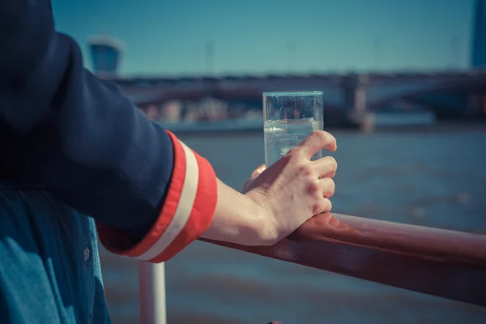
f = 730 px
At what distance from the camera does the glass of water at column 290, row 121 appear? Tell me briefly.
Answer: Depth: 94.2 cm.
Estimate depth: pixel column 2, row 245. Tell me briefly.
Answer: The camera is 67.9 cm from pixel column 2, row 245.
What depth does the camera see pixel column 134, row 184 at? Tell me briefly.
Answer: Maybe 68.6 cm.
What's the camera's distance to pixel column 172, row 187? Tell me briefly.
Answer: 70.3 cm.
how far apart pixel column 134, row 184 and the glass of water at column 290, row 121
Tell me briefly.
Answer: About 31.2 cm, straight-line.
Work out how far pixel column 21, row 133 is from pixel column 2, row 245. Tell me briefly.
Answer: ~11.5 cm
